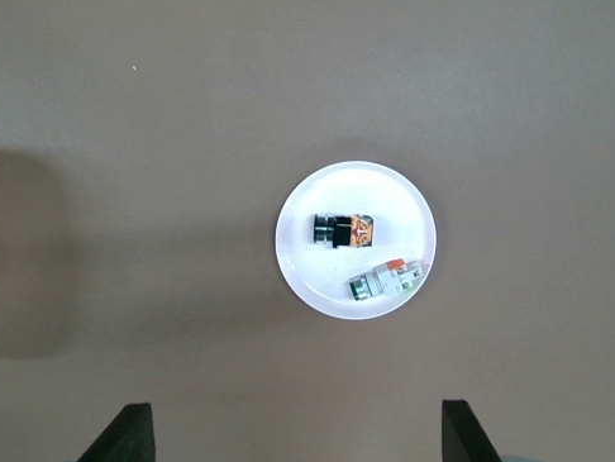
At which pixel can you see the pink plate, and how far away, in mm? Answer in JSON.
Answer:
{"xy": [356, 186], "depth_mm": 567}

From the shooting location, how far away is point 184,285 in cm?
59.9

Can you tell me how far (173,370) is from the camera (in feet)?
2.020

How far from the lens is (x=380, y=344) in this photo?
59.7cm

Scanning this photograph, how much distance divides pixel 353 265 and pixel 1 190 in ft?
1.403

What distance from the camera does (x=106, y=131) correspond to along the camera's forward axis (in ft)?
1.894

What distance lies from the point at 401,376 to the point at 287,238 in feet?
0.731

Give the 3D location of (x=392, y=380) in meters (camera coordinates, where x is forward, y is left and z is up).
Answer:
(0.602, -0.106, -0.185)

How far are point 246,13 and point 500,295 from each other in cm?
44.1

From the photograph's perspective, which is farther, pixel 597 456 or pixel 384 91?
pixel 597 456

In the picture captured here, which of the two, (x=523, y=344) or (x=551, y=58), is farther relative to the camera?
(x=523, y=344)

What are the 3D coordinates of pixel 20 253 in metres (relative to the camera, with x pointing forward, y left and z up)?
(0.605, 0.347, -0.028)

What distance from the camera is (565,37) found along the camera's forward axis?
53.3 centimetres

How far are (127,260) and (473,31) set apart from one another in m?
0.483

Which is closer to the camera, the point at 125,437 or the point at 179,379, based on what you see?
the point at 125,437

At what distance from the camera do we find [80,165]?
1.919ft

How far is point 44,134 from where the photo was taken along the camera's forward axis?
0.582 metres

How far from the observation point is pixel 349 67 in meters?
0.552
